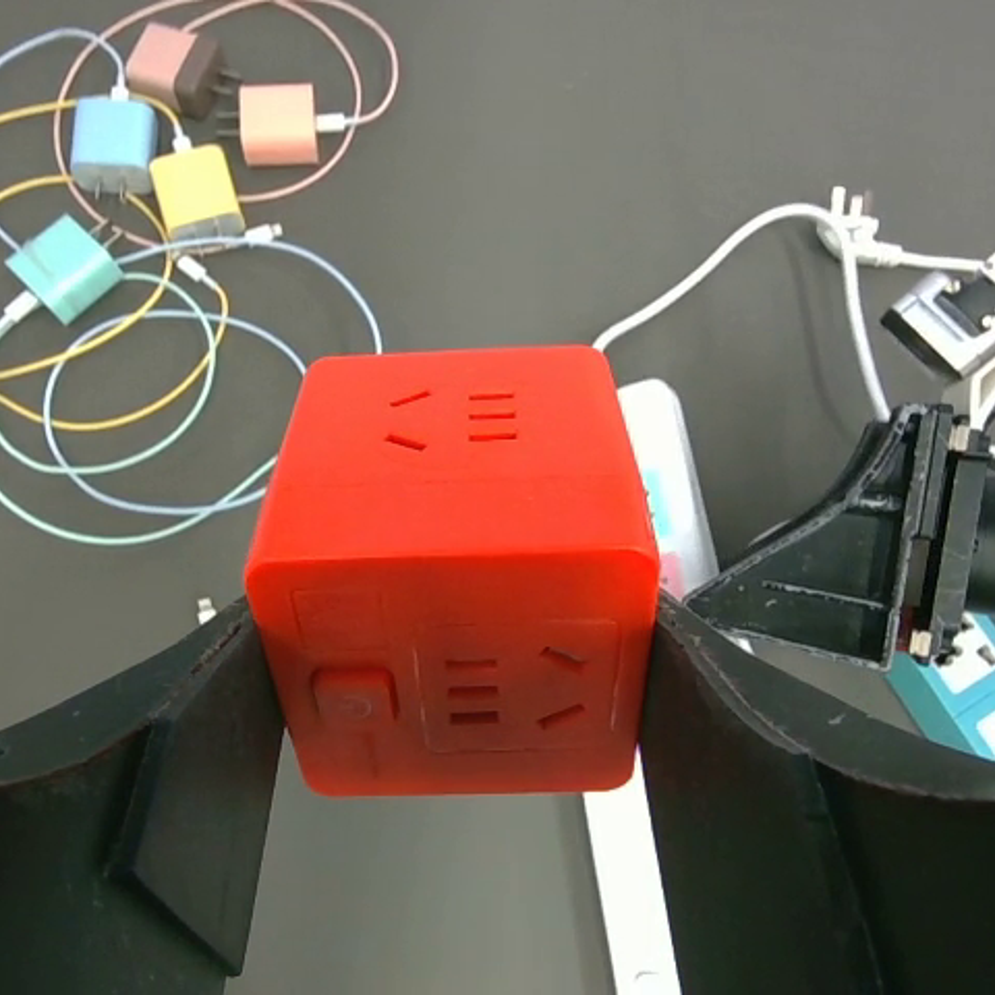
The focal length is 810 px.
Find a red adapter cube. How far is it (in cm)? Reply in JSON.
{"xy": [455, 564], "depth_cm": 11.1}
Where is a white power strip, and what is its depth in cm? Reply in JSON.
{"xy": [635, 911], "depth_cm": 36.2}
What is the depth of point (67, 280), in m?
0.420
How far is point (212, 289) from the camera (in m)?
0.456
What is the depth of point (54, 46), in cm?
49.3
